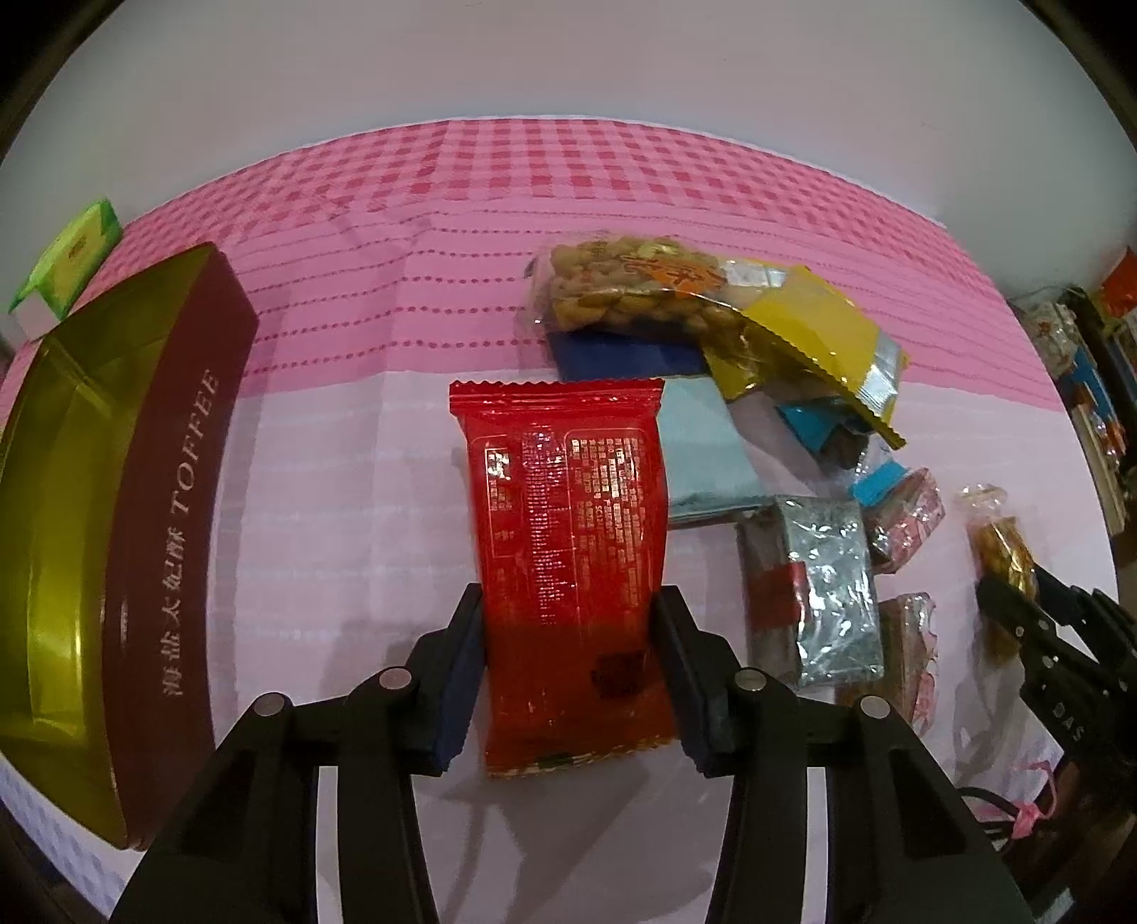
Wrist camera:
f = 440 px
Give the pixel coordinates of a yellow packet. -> [804, 334]
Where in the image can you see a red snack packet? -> [569, 511]
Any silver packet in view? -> Yes.
